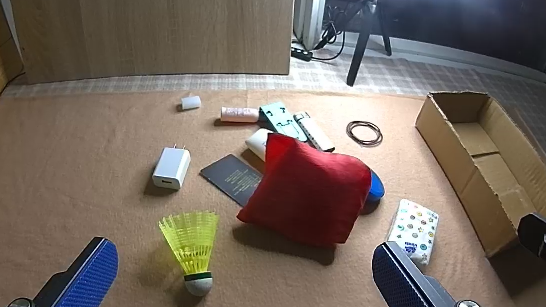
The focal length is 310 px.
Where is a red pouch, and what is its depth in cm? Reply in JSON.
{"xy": [309, 196], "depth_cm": 30.2}
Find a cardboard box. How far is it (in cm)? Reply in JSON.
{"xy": [501, 182], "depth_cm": 36.3}
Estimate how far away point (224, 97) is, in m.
0.489
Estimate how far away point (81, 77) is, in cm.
53.9
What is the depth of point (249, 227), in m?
0.333
